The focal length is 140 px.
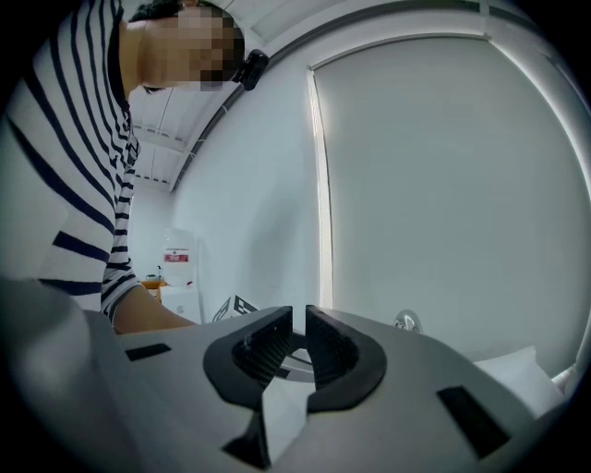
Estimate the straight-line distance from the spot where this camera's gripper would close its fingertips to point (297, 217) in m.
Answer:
0.377

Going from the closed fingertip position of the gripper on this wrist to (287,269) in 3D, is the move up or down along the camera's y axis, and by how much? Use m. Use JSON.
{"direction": "down", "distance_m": 0.063}

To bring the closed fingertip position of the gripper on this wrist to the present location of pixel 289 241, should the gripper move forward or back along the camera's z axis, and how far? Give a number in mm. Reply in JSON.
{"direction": "forward", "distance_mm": 371}

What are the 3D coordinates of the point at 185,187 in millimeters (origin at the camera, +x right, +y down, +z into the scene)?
(-1829, -799, 1878)

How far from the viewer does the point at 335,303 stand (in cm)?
51.5

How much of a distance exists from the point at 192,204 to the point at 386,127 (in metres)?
1.804

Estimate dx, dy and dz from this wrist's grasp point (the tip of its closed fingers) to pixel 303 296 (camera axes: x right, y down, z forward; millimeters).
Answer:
(30, 142, 320)

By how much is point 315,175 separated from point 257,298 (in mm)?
567

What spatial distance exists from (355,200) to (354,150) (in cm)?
23.4

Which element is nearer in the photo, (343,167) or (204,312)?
(343,167)

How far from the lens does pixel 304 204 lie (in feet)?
1.503

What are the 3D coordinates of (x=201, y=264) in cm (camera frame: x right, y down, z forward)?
(-75.8, 23.5, 98.7)

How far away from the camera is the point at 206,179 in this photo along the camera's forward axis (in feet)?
3.735

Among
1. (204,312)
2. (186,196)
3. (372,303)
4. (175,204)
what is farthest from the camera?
(175,204)

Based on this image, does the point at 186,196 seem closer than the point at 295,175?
No

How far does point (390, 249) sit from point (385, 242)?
30 millimetres

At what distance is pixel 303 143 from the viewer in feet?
1.590

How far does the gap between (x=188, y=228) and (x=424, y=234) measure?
6.264ft

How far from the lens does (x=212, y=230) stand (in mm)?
888

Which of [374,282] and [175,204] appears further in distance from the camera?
[175,204]

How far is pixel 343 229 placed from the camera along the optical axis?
528 mm

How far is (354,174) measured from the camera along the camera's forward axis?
515 mm

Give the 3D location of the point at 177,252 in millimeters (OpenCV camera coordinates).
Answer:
(-870, 126, 843)

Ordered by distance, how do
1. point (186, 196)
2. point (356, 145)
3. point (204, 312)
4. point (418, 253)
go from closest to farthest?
point (418, 253) → point (356, 145) → point (204, 312) → point (186, 196)

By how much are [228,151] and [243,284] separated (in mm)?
942

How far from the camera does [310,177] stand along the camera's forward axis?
497mm

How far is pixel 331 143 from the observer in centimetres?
58.5
